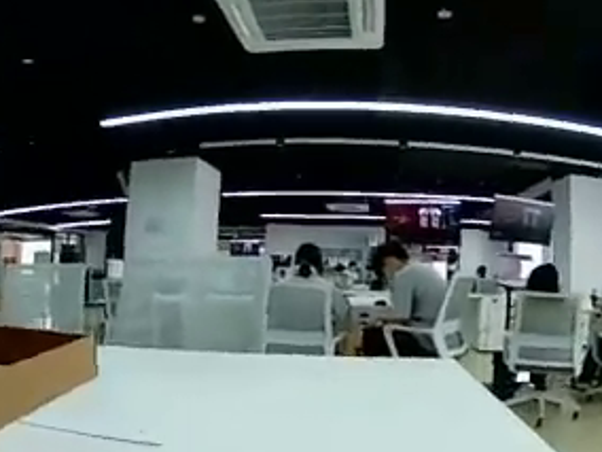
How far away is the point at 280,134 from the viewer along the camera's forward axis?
422.4cm

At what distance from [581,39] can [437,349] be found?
2.350m

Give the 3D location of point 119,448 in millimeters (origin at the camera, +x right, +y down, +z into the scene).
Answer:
(-169, 185, 338)

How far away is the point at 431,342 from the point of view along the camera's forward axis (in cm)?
229.6

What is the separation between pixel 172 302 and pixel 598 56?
320.9 cm

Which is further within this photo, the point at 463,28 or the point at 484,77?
the point at 484,77

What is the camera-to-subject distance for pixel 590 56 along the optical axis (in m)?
2.615

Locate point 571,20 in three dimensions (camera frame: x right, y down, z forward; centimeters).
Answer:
(165.3, -144.8, 232.2)

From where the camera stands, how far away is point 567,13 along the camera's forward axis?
7.482ft

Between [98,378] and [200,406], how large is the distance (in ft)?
0.555

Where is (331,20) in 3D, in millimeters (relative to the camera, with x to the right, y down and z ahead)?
(139, -1279, 2558)

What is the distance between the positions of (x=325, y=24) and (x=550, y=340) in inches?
98.43

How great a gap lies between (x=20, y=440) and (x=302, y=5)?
8.616 ft

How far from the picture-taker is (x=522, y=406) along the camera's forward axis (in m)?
2.520

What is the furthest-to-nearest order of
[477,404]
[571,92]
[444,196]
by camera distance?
[444,196] → [571,92] → [477,404]

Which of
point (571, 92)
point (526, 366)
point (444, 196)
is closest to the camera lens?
point (526, 366)

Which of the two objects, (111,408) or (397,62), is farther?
(397,62)

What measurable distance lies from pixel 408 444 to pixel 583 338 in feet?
9.393

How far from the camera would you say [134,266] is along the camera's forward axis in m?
1.236

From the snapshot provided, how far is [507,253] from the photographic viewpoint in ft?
11.372

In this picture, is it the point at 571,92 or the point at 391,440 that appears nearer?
the point at 391,440

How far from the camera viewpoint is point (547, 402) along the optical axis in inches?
99.89

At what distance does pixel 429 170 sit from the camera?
14.035 ft
